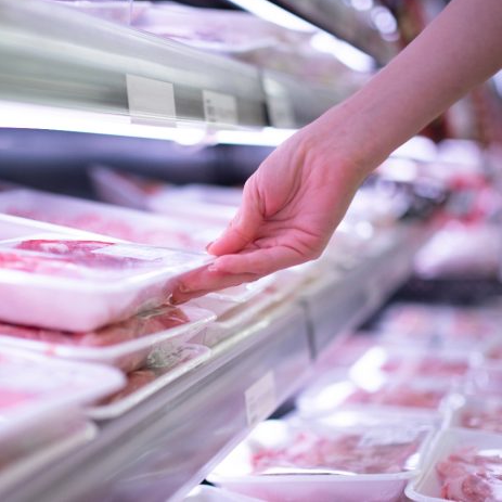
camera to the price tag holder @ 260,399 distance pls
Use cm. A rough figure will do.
94cm
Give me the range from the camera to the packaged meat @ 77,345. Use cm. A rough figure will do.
72cm
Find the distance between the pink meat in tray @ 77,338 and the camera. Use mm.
725mm
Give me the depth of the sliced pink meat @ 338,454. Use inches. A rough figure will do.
40in
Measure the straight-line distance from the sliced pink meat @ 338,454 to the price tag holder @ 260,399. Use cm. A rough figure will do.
13cm
